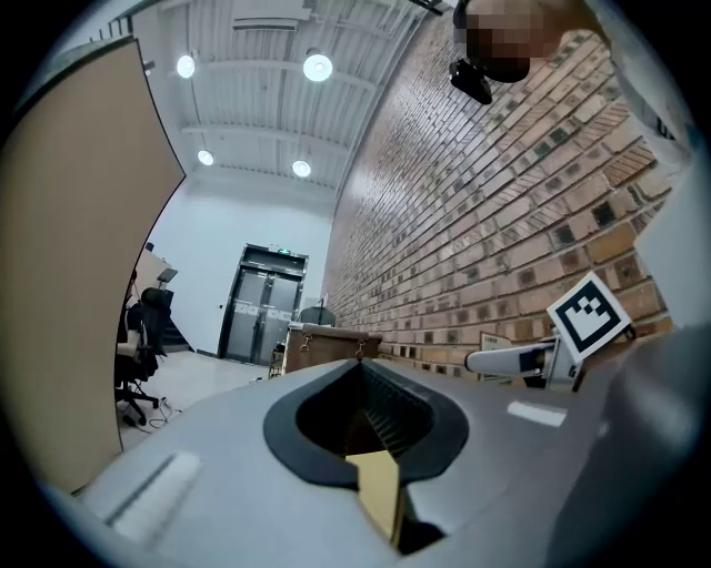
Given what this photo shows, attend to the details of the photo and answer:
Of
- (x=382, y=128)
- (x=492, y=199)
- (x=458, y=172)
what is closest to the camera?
(x=492, y=199)

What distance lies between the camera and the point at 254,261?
4.228 metres

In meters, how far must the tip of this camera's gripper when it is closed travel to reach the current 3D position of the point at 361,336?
0.612

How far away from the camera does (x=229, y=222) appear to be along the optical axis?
4.057m

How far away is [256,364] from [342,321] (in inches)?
134.82

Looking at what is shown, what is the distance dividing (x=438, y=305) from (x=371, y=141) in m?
2.968

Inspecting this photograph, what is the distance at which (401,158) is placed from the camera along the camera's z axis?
109.7cm

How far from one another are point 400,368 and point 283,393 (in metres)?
0.069

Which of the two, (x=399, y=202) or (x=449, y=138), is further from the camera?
(x=399, y=202)

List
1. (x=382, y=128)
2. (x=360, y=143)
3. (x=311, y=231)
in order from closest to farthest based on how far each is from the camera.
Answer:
(x=382, y=128), (x=360, y=143), (x=311, y=231)

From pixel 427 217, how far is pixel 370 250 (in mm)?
714

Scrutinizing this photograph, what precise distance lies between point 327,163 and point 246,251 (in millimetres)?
3577

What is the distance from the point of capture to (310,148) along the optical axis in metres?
3.987

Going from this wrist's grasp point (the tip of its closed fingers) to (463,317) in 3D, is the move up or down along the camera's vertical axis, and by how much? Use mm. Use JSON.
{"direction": "down", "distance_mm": 61}

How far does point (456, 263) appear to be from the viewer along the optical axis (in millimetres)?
534

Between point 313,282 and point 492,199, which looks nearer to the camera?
point 492,199

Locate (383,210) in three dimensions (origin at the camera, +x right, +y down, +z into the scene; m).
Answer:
(0.218, -0.570, 1.270)

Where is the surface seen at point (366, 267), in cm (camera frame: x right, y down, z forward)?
(8.2, -11.5, 142.3)

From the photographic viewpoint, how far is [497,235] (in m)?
0.392

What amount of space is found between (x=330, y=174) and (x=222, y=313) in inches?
204.53

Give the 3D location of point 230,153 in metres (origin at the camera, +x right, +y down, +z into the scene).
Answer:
(-3.968, -4.039, 3.757)

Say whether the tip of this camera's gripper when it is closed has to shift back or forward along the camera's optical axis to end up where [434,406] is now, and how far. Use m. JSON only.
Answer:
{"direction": "back", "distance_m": 0.053}

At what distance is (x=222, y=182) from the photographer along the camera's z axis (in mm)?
4163

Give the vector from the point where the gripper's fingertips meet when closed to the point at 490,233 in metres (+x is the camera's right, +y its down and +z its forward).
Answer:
(0.392, -0.197, 0.303)

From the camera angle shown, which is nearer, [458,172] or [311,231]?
[458,172]

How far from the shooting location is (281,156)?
4.205 meters

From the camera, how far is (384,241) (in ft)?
3.790
